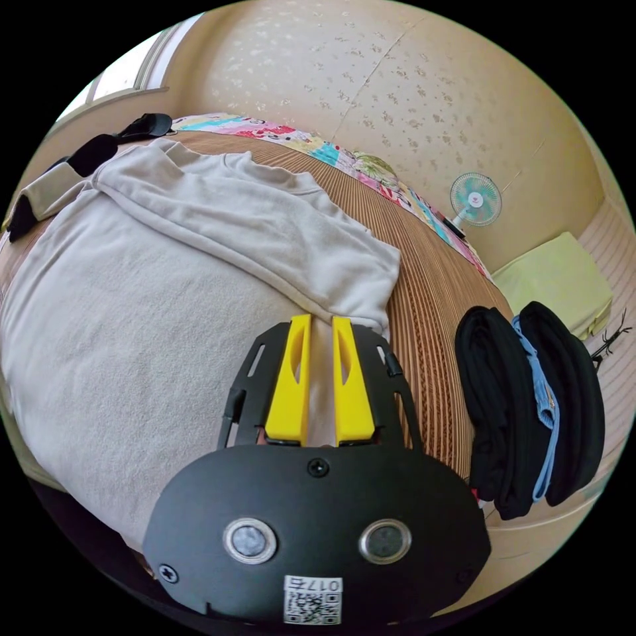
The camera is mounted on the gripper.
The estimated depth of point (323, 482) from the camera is 0.041 meters.
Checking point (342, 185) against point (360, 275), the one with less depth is point (360, 275).
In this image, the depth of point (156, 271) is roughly 0.132 meters.
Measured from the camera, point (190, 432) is 0.096 meters away.
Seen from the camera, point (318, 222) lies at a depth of 0.244 meters.
